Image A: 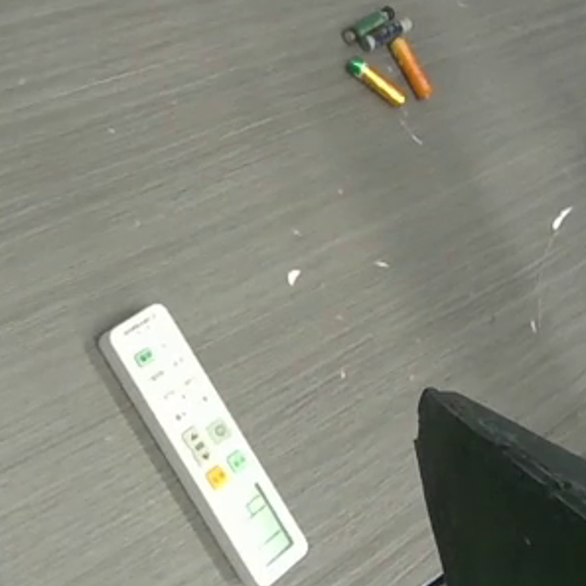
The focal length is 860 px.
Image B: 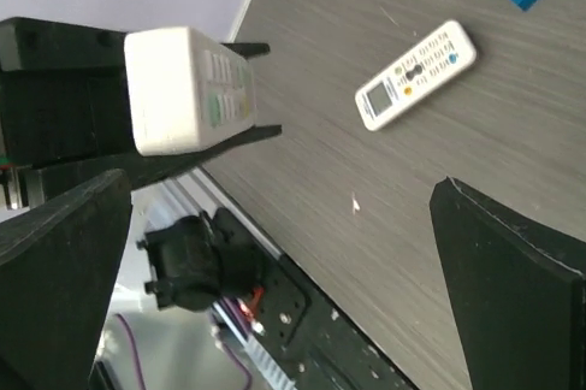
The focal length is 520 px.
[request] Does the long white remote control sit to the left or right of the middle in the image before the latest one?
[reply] left
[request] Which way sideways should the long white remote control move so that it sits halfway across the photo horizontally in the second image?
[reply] left
